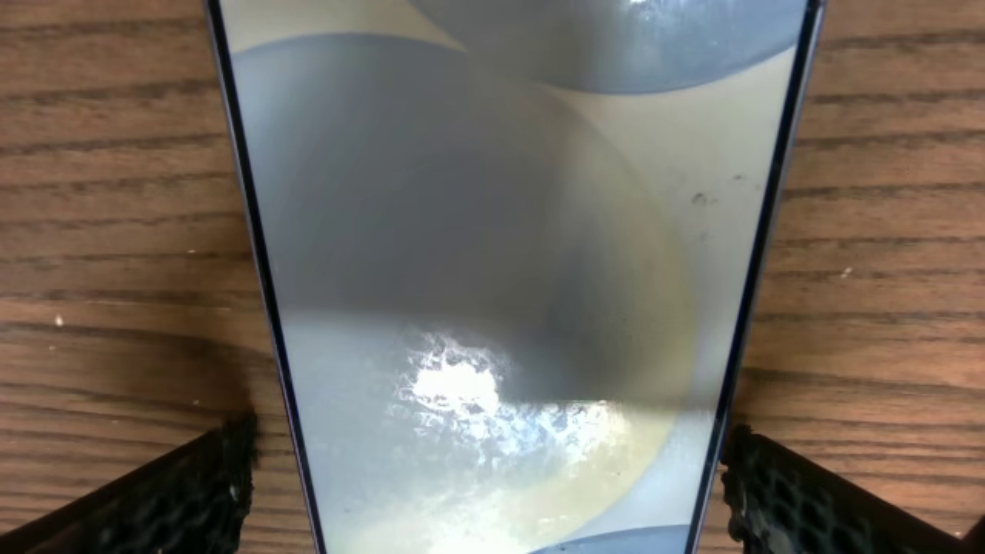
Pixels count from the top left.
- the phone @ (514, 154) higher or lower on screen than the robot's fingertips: Higher.
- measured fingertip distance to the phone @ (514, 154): 57 millimeters.
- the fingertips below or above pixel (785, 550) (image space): Above.
